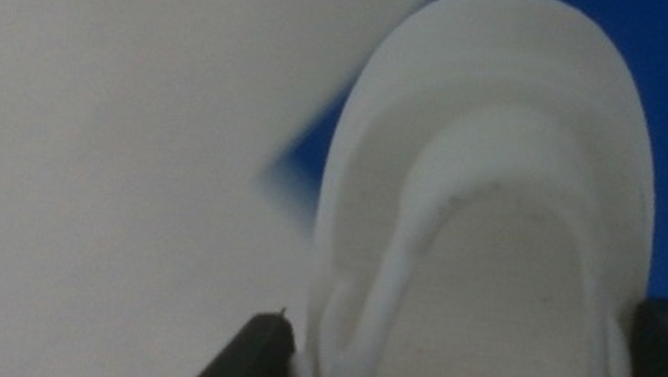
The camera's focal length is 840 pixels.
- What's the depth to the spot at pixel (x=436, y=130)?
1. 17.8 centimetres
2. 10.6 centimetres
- 1.
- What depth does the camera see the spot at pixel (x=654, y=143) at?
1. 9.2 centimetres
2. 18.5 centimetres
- 2.
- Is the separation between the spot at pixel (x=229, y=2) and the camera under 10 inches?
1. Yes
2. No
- 1.
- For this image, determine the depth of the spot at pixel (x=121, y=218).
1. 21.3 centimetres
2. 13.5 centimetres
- 1.
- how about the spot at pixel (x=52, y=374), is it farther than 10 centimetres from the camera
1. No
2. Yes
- 2.
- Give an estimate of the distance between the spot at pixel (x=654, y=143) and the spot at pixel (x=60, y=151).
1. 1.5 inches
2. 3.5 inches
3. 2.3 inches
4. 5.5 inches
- 4.
